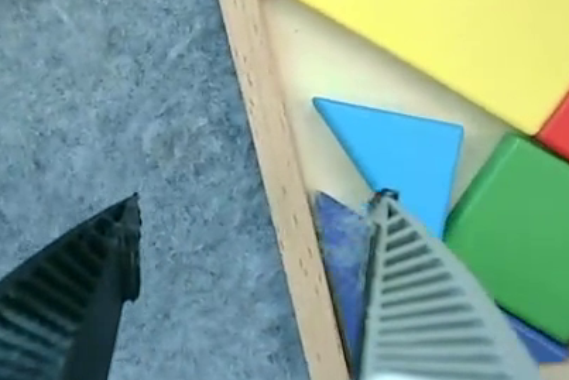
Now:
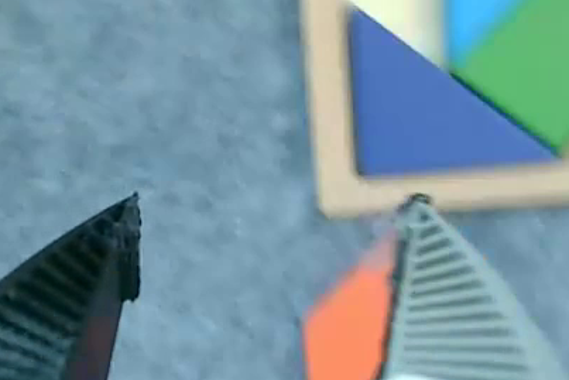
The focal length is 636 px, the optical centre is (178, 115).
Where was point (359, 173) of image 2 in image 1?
[353, 367]
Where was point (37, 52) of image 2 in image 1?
[9, 254]
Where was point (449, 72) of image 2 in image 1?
hidden
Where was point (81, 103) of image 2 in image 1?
hidden
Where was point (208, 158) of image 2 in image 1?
[193, 354]
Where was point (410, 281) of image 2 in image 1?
on the gripper
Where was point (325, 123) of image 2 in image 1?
[307, 316]
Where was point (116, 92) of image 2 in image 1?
hidden
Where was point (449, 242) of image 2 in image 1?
on the gripper
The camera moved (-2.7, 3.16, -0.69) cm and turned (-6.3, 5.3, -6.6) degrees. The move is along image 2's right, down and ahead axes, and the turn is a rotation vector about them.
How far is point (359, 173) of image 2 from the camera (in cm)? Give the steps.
Same point in image 1: (353, 367)
Lens distortion: small
Without the rotation = (353, 367) rotated by (6.3, -5.3, 6.6) degrees = (262, 299)
Parallax in y = 299 - 173 = 126 px
Pixels from centre = 299 - 115 = 184 px
Depth = (focal length × move down - pixels from centre × move ahead) / parallax = (636 × 3.16 - 184 × (-0.69)) / 126 = (2009.76 - (-126.96)) / 126 = 2136.72 / 126 = 17.0 cm
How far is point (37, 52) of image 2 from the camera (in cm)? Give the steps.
Same point in image 1: (9, 254)
Lens distortion: small
Without the rotation = (9, 254) rotated by (6.3, -5.3, 6.6) degrees = (-64, 161)
Parallax in y = 161 - 52 = 109 px
Pixels from centre = 161 - 115 = 46 px
Depth = (focal length × move down - pixels from centre × move ahead) / parallax = (636 × 3.16 - 46 × (-0.69)) / 109 = (2009.76 - (-31.74)) / 109 = 2041.5 / 109 = 18.7 cm
